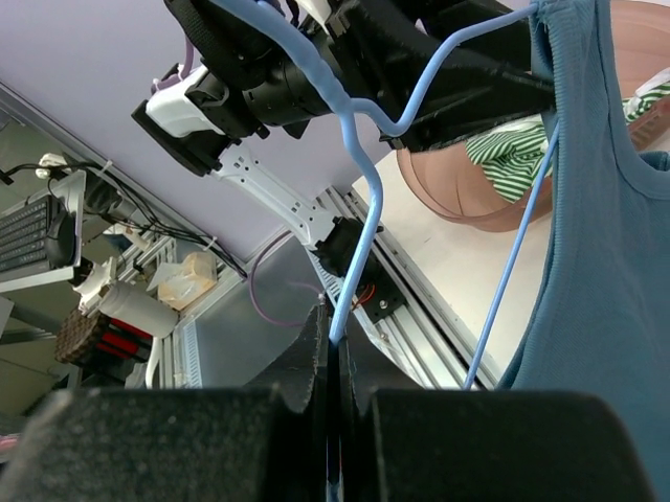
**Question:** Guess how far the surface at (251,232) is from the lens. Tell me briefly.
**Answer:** Its depth is about 96.3 cm.

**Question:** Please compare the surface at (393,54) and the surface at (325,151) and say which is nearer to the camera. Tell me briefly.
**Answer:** The surface at (393,54) is in front.

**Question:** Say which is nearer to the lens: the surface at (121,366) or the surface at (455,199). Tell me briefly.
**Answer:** The surface at (455,199) is closer.

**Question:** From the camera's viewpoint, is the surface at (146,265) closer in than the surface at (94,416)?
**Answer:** No

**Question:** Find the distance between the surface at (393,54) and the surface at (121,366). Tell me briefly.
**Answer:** It's about 210.3 cm.

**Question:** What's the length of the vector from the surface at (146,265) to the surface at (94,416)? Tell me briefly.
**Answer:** Straight line: 141.8 cm.

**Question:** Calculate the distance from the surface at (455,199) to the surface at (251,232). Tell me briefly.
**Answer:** Estimated: 48.5 cm.

